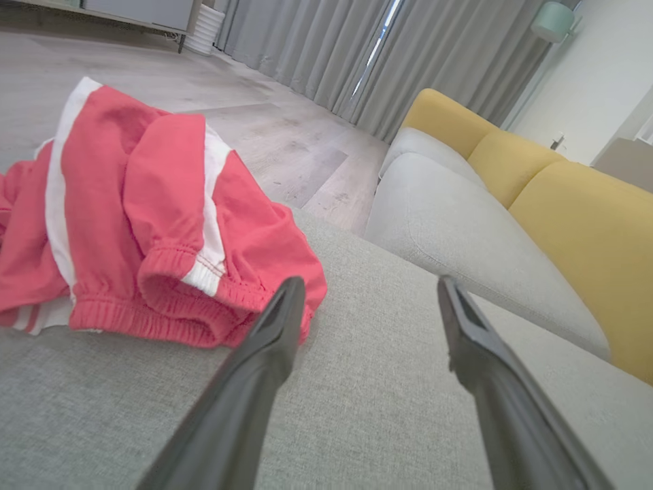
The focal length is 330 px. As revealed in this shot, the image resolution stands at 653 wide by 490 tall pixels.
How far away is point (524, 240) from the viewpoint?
98.0 centimetres

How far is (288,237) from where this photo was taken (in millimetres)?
254

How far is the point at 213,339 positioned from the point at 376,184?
1.99 meters

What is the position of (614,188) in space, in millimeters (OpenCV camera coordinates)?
(955, -191, 984)

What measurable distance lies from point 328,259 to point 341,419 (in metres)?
0.18

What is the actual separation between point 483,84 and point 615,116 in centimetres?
188.3

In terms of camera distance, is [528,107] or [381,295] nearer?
[381,295]

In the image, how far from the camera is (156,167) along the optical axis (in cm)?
21.0

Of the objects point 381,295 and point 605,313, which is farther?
point 605,313

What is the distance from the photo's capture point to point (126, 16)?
6.641ft

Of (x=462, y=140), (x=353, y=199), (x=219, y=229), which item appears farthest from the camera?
(x=462, y=140)

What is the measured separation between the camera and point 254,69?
3567mm

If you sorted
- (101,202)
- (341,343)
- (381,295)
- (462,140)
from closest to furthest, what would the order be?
(101,202) < (341,343) < (381,295) < (462,140)

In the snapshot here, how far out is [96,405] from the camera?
0.558ft

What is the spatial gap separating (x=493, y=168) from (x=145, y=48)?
7.781ft

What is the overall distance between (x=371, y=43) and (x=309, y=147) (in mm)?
1868

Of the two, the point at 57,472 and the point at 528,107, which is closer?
the point at 57,472

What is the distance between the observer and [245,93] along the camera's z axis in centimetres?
249.8

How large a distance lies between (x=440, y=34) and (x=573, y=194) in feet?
8.86

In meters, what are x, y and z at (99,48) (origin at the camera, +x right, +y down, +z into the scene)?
(-1.195, -1.040, 1.903)

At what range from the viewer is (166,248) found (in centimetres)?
18.1

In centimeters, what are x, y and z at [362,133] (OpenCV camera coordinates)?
(36.2, -110.5, 333.3)

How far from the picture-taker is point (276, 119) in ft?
7.55
